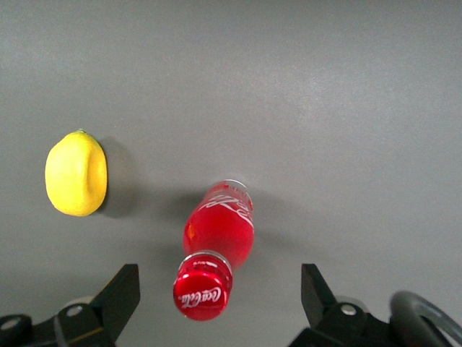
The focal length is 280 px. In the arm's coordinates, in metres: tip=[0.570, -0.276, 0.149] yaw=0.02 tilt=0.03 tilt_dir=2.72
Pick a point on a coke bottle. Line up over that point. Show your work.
Coke bottle: at (217, 239)
Spot straight below the gripper: (216, 269)
Gap right in the image ≈ 0.000 m
Gap up in the image ≈ 0.015 m
Image right, in the arm's axes = (cos(yaw), sin(yaw)) = (cos(0.02), sin(0.02)) = (1.000, 0.020)
Image up, in the arm's axes = (-sin(yaw), cos(yaw)) = (-0.020, 1.000)
Move = gap right × image right + gap up × image up = 0.000 × (1.000, 0.020) + 0.015 × (-0.020, 1.000) = (0.000, 0.015) m
New position = tip + move = (0.570, -0.276) + (0.000, 0.015) = (0.570, -0.261) m
Distance to move = √(0.000² + 0.015²) = 0.015 m
Already lined up (within 0.02 m)? 0.015 < 0.02, so yes
